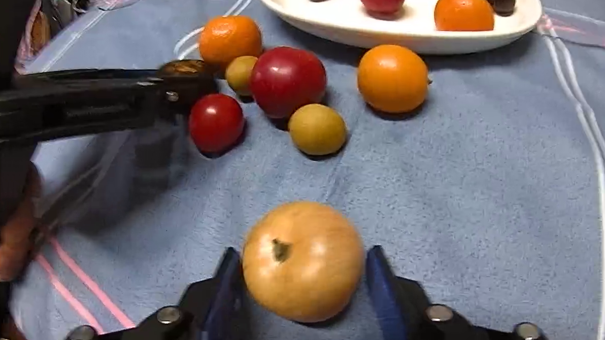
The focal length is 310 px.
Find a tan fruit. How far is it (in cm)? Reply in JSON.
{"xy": [302, 255], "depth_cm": 9.7}
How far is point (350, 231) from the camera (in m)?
0.106
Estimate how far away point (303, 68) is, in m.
0.152
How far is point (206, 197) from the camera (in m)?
0.151
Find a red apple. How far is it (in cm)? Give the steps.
Pixel: (288, 78)
Opposite edges: (253, 96), (321, 62)
Span in pixels = sqrt((321 - 253)**2 + (96 - 62)**2) = 76 px
Real span ~ 4.0 cm
Depth = focal length * real span / span in pixels = 310 * 4.0 / 76 = 16.3 cm
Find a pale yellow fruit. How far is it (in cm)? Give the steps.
Pixel: (316, 129)
Opposite edges: (291, 138), (343, 121)
Span in pixels = sqrt((343 - 291)**2 + (138 - 121)**2) = 55 px
Real span ~ 2.6 cm
Depth = focal length * real span / span in pixels = 310 * 2.6 / 55 = 14.7 cm
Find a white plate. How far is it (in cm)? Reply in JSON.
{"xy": [370, 33], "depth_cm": 16.4}
